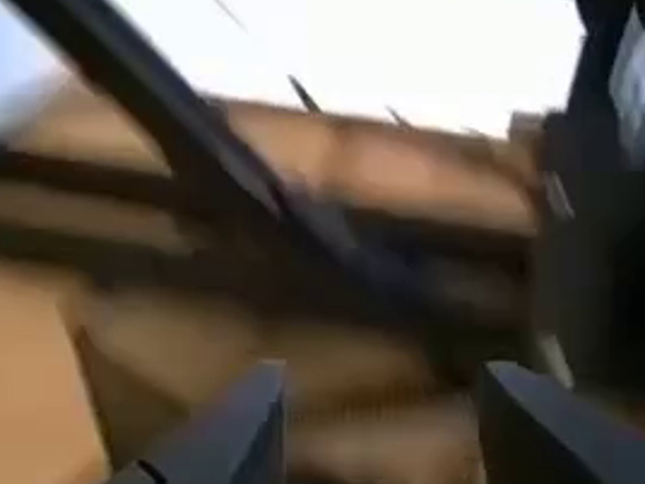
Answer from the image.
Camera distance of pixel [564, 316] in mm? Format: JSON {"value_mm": 306}
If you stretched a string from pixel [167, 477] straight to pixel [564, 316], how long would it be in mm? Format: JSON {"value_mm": 261}
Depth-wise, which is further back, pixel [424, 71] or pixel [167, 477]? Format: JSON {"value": "pixel [424, 71]"}
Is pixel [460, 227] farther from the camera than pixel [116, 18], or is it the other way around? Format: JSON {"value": "pixel [460, 227]"}
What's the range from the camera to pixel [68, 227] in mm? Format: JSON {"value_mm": 353}
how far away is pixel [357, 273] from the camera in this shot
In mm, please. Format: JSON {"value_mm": 306}
